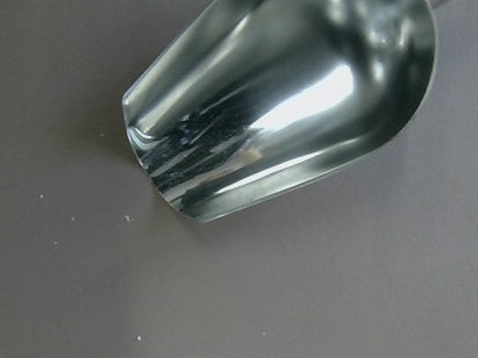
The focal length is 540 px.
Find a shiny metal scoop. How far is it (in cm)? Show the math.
Position in the image: (294, 76)
Edges: (129, 138), (431, 17)
Size in the image = √((431 − 129)² + (138 − 17)²) = 325 px
Actual size ≈ 14.5 cm
Distance = focal length × actual size / size in the image = 540 × 14.5 / 325 = 24.1 cm
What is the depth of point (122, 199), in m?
0.27
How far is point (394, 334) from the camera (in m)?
0.29
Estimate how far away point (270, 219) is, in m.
0.28
